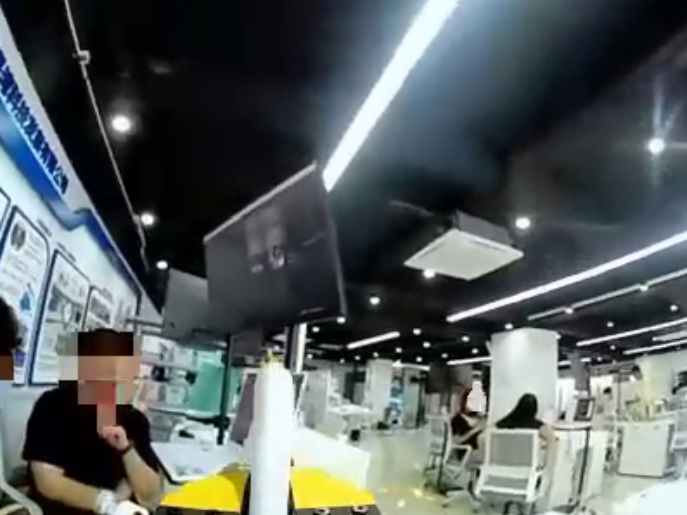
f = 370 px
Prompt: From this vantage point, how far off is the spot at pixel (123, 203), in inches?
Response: 129.9

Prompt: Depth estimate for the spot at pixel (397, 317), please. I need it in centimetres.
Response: 568.4

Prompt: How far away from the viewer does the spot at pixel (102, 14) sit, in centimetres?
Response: 146.7

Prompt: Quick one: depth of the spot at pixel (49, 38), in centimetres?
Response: 133.1

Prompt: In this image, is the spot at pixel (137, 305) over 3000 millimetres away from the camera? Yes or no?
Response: yes

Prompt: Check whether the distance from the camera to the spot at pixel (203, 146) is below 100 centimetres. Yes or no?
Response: no

